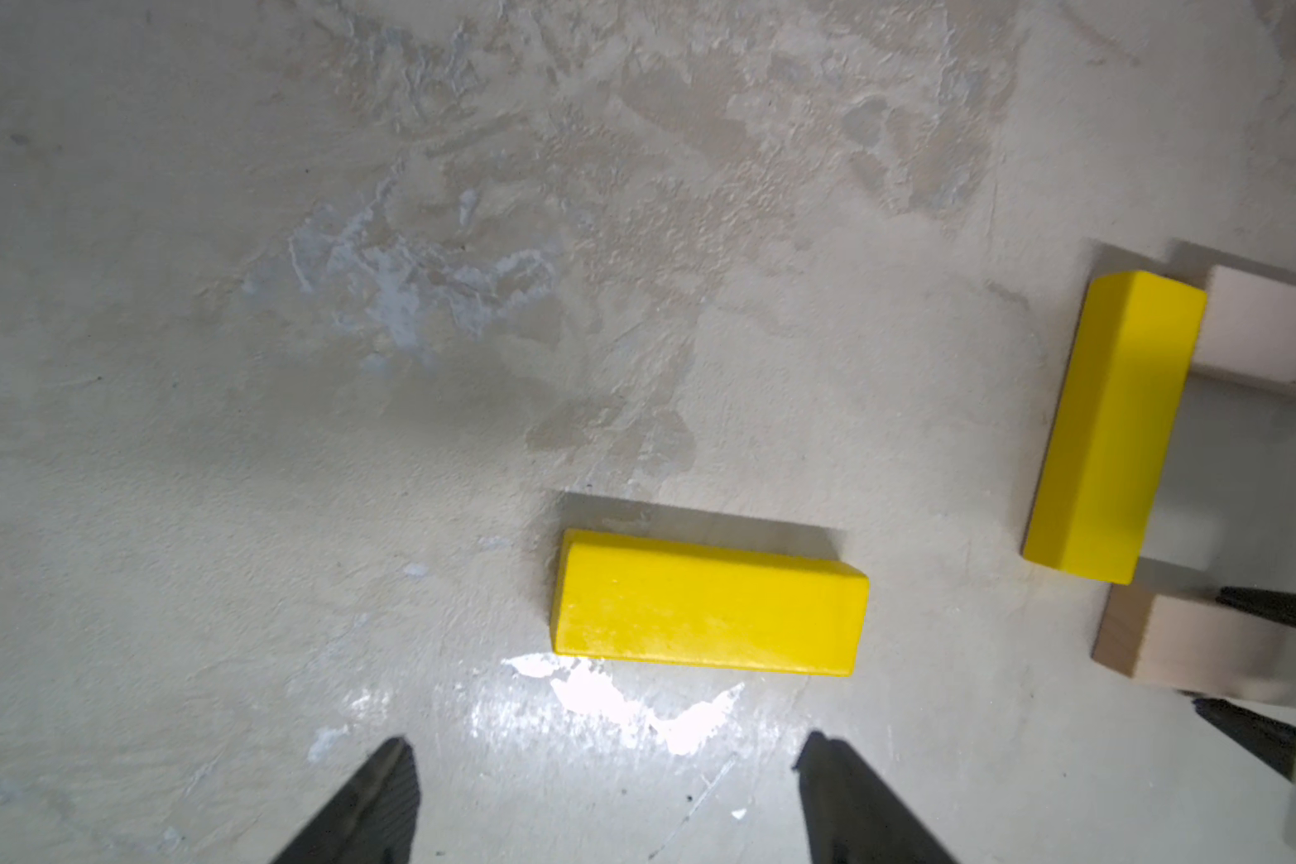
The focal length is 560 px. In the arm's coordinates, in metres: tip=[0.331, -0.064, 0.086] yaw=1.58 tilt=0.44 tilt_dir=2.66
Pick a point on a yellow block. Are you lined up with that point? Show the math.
Yellow block: pixel (650, 599)
Spot straight below the gripper: (582, 634)
Error right in the picture ≈ 0.019 m
Error up in the picture ≈ 0.009 m
Picture right, in the arm's axes = (cos(yaw), sin(yaw)) = (cos(1.58), sin(1.58)) = (-0.009, 1.000)
Picture up, in the arm's axes = (-sin(yaw), cos(yaw)) = (-1.000, -0.009)
Move = error right × picture right + error up × picture up = 0.019 × (-0.009, 1.000) + 0.009 × (-1.000, -0.009) = (-0.009, 0.019) m
Goal = tip + move = (0.331, -0.064) + (-0.009, 0.019) = (0.322, -0.045) m
Distance to move = √((-0.009)² + 0.019²) = 0.021 m
Lined up (within 0.02 m)? 0.021 ≥ 0.02, so no
